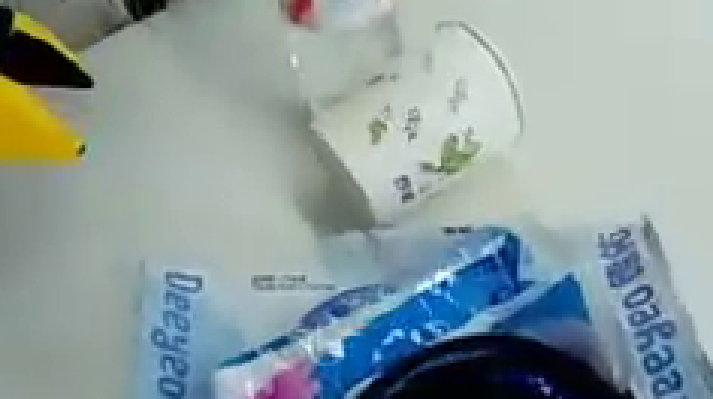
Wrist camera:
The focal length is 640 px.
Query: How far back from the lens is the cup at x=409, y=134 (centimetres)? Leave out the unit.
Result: 25.3
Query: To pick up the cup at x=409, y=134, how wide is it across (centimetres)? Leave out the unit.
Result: 5.3
